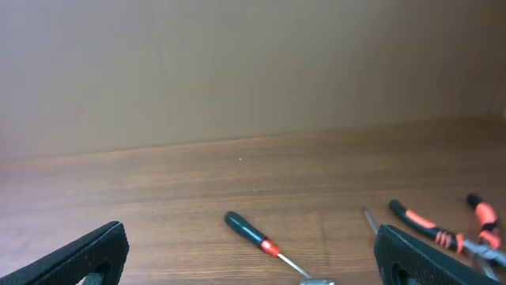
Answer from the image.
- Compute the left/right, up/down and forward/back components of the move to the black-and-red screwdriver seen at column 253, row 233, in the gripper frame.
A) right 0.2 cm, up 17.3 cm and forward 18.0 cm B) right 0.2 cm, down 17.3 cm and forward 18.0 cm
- B
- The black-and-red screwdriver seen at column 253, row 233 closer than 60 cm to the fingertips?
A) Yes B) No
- A
